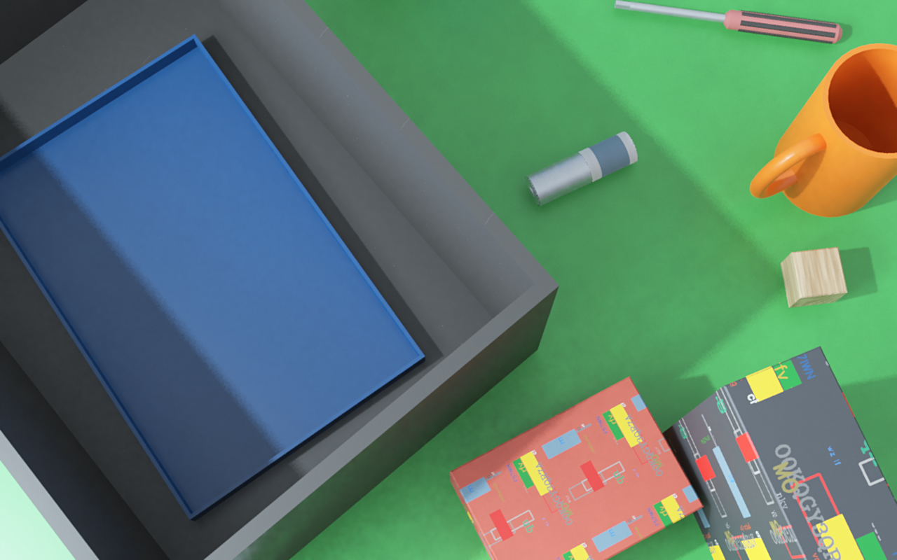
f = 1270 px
<question>I want to know how far the cube located at (x=813, y=277) is from the camera.</question>
<answer>Roughly 76.8 centimeters from the viewpoint.</answer>
<question>How far into the scene is the tray located at (x=197, y=276), counting from the camera?</question>
<answer>79.4 centimeters or so.</answer>
<question>depth from camera for the box located at (x=577, y=483)</question>
<answer>Estimated at 70.4 centimeters.</answer>
<question>Who is nearer to the camera, the screwdriver located at (x=751, y=22) or the point at (x=881, y=551)?</question>
<answer>It's the point at (x=881, y=551).</answer>
<question>I'm checking: the point at (x=111, y=372) further than 100 centimeters from the camera?</question>
<answer>No.</answer>
<question>How far does the camera sit from the point at (x=361, y=385)?</question>
<answer>It's about 77.7 centimeters away.</answer>
<question>Checking: how far is the point at (x=631, y=397) from my camera right now?</question>
<answer>It's about 71.5 centimeters away.</answer>
<question>How far from the camera would you say the point at (x=104, y=453) is?</question>
<answer>It's about 77.0 centimeters away.</answer>
